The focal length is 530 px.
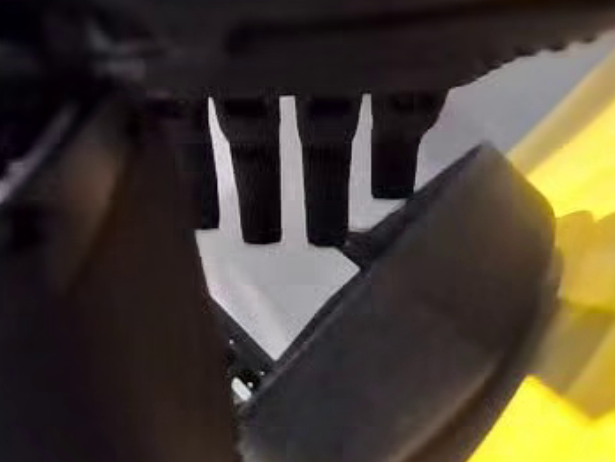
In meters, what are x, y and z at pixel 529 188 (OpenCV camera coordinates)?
(0.063, -0.013, 0.164)

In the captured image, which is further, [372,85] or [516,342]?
[516,342]

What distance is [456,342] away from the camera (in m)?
0.146

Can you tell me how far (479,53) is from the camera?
6.2 centimetres

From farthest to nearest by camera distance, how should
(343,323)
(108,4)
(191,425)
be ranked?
(343,323)
(191,425)
(108,4)

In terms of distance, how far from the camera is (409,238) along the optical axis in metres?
0.138

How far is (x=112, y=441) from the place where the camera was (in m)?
0.061

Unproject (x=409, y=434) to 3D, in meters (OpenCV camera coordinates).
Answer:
(0.024, 0.050, 0.142)

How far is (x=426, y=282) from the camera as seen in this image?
14.4 cm

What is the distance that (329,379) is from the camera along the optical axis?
0.141 m

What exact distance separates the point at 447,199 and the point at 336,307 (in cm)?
4.2

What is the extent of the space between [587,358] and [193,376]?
10.0 centimetres

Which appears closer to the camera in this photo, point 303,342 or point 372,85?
point 372,85

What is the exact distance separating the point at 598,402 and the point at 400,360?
0.135ft

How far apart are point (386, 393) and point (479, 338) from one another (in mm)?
29

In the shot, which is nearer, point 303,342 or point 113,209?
point 113,209

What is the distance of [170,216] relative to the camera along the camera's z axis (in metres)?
0.065

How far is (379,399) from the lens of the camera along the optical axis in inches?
5.55

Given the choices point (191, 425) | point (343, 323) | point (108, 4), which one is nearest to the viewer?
point (108, 4)

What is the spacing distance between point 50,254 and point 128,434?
0.025 metres

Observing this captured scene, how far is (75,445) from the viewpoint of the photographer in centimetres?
5.8

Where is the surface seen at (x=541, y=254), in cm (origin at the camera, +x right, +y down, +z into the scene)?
(6.5, 0.6, 16.0)
